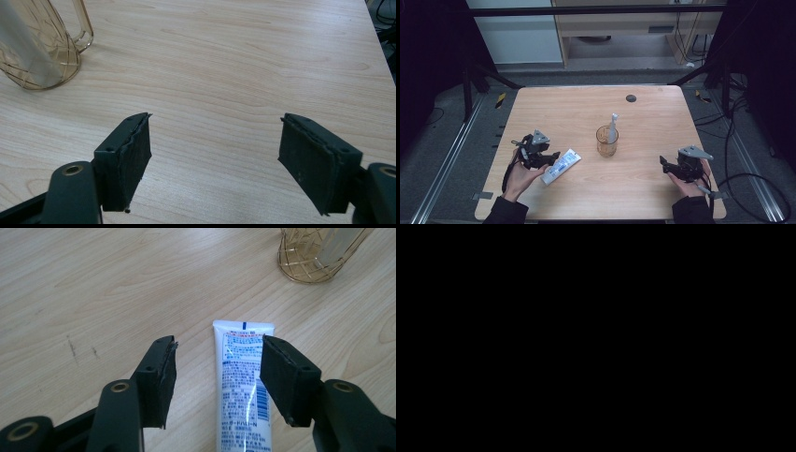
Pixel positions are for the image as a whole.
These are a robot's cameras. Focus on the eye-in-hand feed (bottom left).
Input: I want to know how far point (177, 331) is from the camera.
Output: 0.220 meters
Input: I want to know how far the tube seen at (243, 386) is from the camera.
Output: 0.162 meters
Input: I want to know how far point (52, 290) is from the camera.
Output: 0.258 meters
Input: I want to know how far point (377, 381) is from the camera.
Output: 0.184 meters
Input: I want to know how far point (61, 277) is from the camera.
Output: 0.266 meters
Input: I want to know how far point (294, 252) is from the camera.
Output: 0.215 meters
